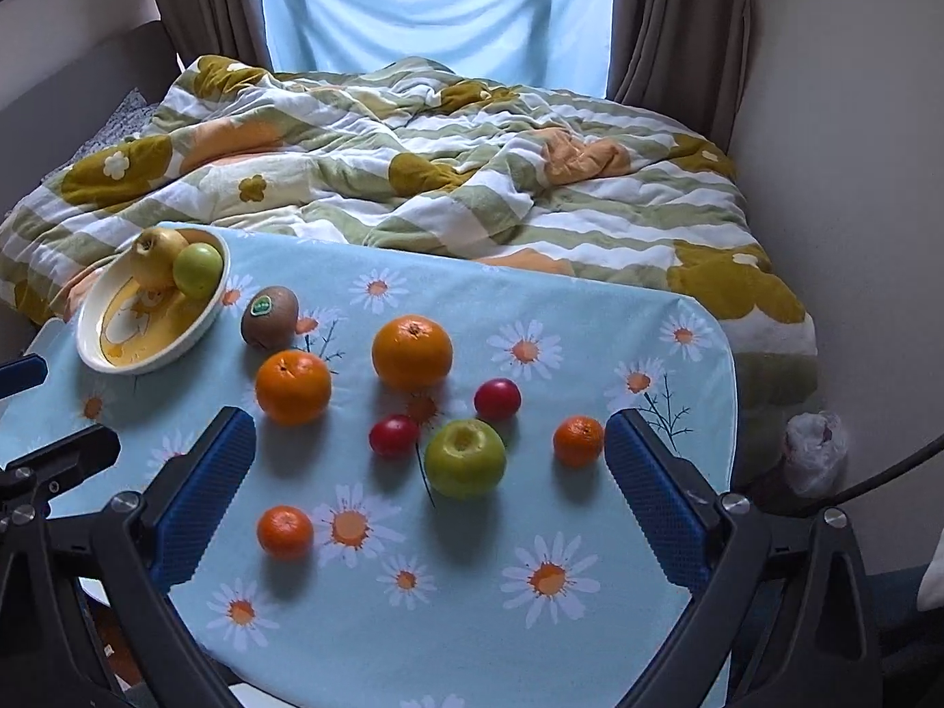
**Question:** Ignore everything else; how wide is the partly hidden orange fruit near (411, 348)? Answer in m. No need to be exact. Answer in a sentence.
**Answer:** The partly hidden orange fruit near (411, 348) measures 0.06 m across.

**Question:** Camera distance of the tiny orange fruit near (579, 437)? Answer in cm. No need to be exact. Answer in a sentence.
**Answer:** From the viewpoint of this photo, the tiny orange fruit near (579, 437) is 25 cm away.

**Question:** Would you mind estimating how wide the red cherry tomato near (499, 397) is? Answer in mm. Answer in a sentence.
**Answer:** A gripper closing on the red cherry tomato near (499, 397) needs an opening of about 33 mm.

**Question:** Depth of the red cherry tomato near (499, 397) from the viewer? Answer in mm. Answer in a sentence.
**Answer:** In camera coordinates, the red cherry tomato near (499, 397) has a depth of 282 mm.

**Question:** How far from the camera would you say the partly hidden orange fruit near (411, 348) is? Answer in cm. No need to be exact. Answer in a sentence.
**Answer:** The distance from the camera to the partly hidden orange fruit near (411, 348) is 29 cm.

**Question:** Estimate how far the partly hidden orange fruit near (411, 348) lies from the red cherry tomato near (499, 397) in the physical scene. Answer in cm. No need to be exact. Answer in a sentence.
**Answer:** The distance of the red cherry tomato near (499, 397) from the partly hidden orange fruit near (411, 348) is about 7 cm.

